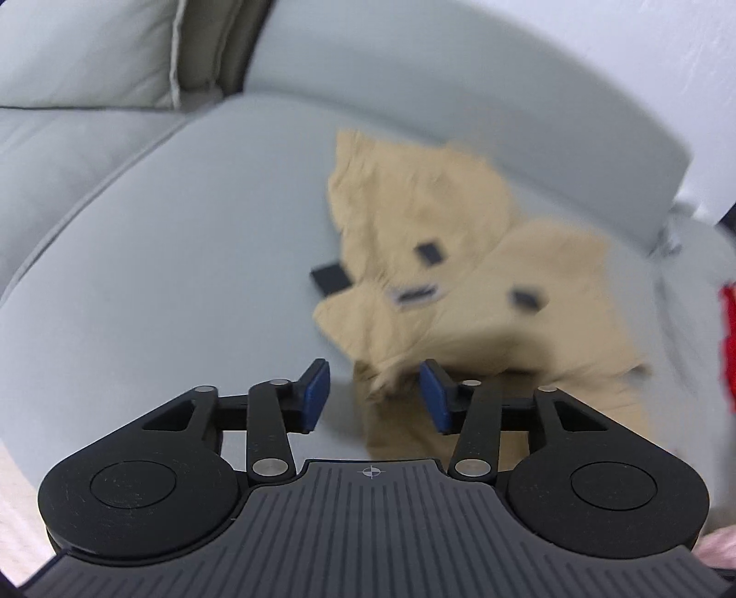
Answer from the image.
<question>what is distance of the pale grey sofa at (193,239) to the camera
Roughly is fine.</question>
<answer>Approximately 0.27 metres</answer>
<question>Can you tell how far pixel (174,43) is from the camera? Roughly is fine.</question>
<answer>Approximately 0.35 metres</answer>
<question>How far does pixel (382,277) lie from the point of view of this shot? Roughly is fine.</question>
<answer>Approximately 0.28 metres</answer>
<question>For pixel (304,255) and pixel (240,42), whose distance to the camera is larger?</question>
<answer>Pixel (240,42)</answer>
